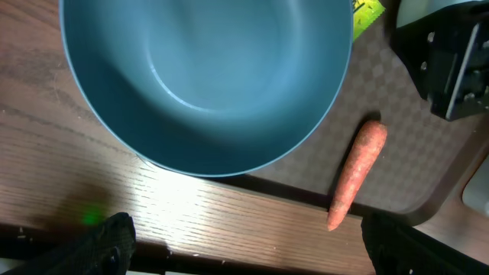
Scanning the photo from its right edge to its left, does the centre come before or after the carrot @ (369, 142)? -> after
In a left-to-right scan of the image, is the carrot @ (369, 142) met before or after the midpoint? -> after
